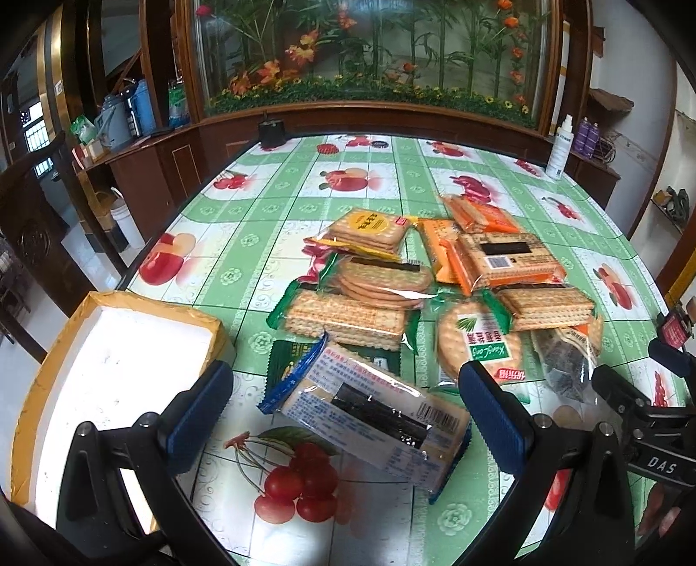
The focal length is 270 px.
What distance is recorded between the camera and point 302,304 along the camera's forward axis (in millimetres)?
191

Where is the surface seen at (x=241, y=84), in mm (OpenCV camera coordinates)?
(-481, -945, 911)

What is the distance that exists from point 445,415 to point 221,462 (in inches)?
5.67

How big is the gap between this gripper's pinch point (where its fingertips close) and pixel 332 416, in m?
0.04

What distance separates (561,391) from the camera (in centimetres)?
14.8

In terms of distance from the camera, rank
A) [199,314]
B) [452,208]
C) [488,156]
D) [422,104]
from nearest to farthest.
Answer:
[199,314]
[452,208]
[488,156]
[422,104]

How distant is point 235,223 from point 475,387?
0.31 metres

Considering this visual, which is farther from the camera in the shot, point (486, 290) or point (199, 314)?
point (486, 290)

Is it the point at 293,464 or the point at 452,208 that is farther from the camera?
the point at 452,208

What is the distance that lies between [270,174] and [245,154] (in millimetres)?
137

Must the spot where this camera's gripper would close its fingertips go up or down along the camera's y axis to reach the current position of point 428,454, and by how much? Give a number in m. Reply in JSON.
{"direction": "down", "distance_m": 0.057}

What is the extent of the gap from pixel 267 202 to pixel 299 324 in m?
0.22

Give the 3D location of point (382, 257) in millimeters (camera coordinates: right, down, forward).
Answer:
(31, -25, 217)

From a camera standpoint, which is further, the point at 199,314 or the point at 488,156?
the point at 488,156

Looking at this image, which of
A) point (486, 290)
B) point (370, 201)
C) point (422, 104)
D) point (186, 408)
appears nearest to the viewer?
point (186, 408)

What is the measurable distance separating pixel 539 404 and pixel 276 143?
1.978 ft

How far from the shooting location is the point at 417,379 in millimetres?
175

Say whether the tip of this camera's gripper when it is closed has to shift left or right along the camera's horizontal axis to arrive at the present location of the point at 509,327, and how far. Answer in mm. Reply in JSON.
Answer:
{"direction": "right", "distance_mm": 107}

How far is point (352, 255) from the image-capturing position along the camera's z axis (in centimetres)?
22.9

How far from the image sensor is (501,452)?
6.4 cm

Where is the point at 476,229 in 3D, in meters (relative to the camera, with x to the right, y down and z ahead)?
(0.130, -0.057, 0.237)

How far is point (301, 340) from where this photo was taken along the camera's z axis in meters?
0.20

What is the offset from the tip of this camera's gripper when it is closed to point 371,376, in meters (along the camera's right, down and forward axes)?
(0.016, 0.017, 0.019)

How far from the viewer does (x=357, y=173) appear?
0.39 metres

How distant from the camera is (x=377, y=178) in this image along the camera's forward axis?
37.7 centimetres

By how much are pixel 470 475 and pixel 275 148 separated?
1.964ft

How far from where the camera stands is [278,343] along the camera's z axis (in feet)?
0.64
